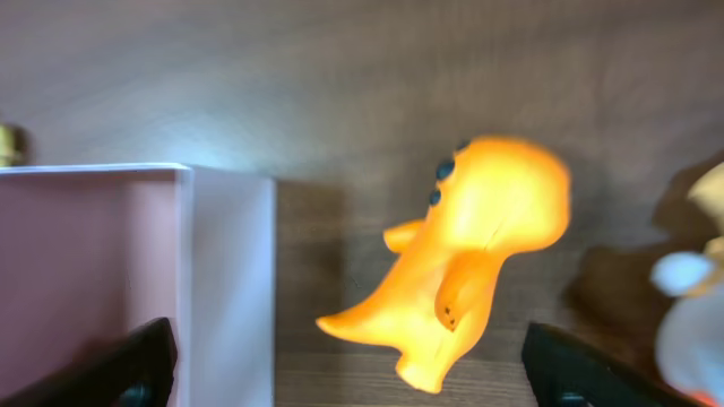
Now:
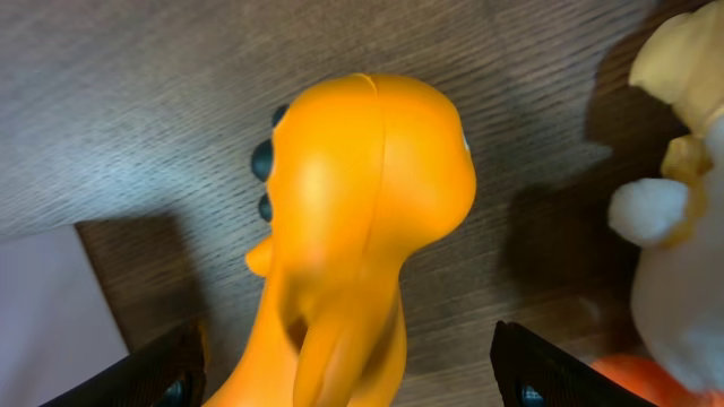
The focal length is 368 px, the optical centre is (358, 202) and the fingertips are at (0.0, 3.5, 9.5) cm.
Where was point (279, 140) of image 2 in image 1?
[461, 161]
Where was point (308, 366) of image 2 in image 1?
[448, 284]
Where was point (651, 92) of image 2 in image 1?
[700, 206]
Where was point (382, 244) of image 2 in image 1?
[502, 240]
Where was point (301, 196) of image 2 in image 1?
[464, 196]
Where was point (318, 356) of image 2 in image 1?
[457, 280]
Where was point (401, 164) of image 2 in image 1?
[530, 192]
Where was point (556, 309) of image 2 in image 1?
[599, 341]
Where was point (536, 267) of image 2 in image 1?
[592, 305]
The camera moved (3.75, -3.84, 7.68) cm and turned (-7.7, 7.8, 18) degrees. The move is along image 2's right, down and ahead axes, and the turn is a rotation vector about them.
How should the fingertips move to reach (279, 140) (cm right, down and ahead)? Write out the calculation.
In image 1: (461, 161)
Lens distortion: small
Without the rotation = (461, 161) rotated by (7.7, -7.8, -18) degrees = (386, 90)
Disparity in x = 386 − 279 = 107 px
Pixels from centre = 386 − 358 = 28 px
Depth = (focal length × move right − pixels from centre × move ahead) ÷ disparity = (368 × 3.75 − 28 × 7.68) ÷ 107 = (1380 − 215.04) ÷ 107 = 1164.96 ÷ 107 = 10.9 cm
Right of the camera = (x − centre x) × depth ÷ focal length = (279 − 358) × 10.9 ÷ 368 = -2.3 cm
Down from the camera = (y − centre y) × depth ÷ focal length = (140 − 202) × 10.9 ÷ 368 = -1.8 cm
From the fingertips = (right, down, depth) − fingertips = (-2.3, -1.8, 10.9) − (0.0, 3.5, 9.5) = (-2.3, -5.3, 1.4) cm
Between the fingers? no
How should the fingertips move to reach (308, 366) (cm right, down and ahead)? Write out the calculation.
In image 1: (448, 284)
Lens distortion: small
Without the rotation = (448, 284) rotated by (7.7, -7.8, -18) degrees = (408, 210)
Disparity in y = 210 − 366 = -156 px
Pixels from centre = 210 − 202 = 8 px
Depth = (focal length × move down − pixels from centre × move ahead) ÷ disparity = (368 × (-3.84) − 8 × 7.68) ÷ (-156) = (-1413.12 − 61.44) ÷ (-156) = -1474.56 ÷ (-156) = 9.5 cm
Right of the camera = (x − centre x) × depth ÷ focal length = (308 − 358) × 9.5 ÷ 368 = -1.3 cm
Down from the camera = (y − centre y) × depth ÷ focal length = (366 − 202) × 9.5 ÷ 368 = 4.2 cm
From the fingertips = (right, down, depth) − fingertips = (-1.3, 4.2, 9.5) − (0.0, 3.5, 9.5) = (-1.3, 0.7, 0.0) cm
Between the fingers? yes
